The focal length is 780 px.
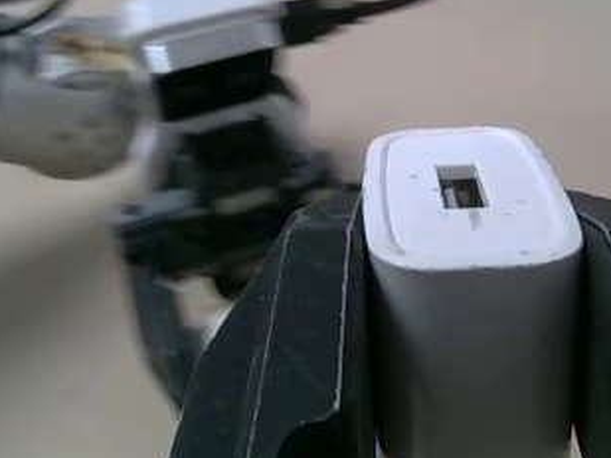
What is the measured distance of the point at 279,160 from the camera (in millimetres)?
285

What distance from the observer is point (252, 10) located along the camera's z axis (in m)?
0.247

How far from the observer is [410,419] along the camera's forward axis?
0.083 m

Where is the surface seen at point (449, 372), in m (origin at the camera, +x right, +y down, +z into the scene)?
(0.014, 0.014, 0.078)

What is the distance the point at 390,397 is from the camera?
0.270 feet

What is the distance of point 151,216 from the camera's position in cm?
27.3

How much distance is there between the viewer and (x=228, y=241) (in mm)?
279

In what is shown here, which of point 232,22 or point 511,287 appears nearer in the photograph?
point 511,287

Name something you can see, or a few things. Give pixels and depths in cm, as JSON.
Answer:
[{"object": "white charger", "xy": [469, 257], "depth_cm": 7.3}]

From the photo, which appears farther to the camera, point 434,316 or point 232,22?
point 232,22

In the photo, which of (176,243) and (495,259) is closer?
(495,259)

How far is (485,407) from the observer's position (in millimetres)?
80

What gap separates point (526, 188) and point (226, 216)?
200 millimetres

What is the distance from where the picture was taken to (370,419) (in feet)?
0.245

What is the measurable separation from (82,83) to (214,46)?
10.6 cm

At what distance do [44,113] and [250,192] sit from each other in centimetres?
10.8

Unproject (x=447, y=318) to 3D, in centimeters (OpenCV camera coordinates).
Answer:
(1.4, 0.8, 7.5)
